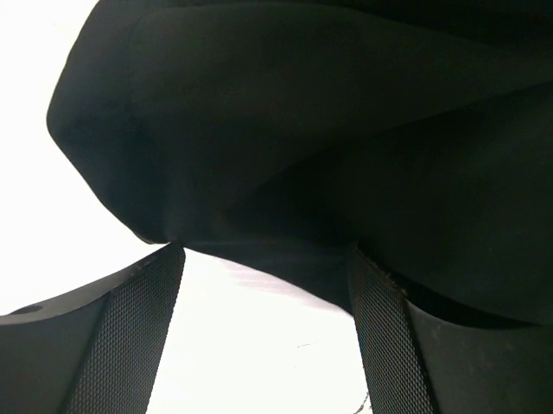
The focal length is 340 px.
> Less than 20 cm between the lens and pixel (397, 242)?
Yep
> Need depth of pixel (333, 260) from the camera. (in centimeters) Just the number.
15.2
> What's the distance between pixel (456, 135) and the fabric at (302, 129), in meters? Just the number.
0.054
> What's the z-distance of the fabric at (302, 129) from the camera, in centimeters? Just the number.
12.3
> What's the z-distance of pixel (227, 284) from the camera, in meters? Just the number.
0.174
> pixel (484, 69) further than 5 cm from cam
Yep
